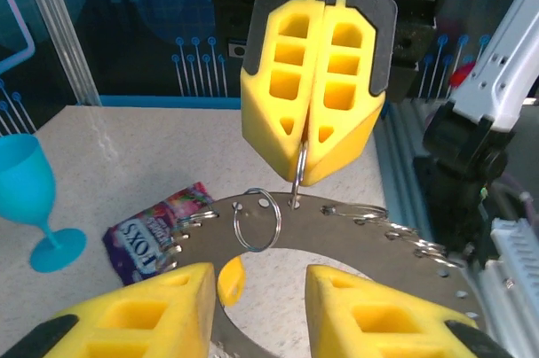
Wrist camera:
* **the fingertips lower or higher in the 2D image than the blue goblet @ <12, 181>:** lower
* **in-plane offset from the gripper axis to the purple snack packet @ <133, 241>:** 16.3 centimeters left / 22.8 centimeters down
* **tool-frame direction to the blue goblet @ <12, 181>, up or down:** down
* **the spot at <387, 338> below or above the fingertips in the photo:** below
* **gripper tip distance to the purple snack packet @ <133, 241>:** 39.4 centimeters
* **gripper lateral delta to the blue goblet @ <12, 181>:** 26.1 centimeters left
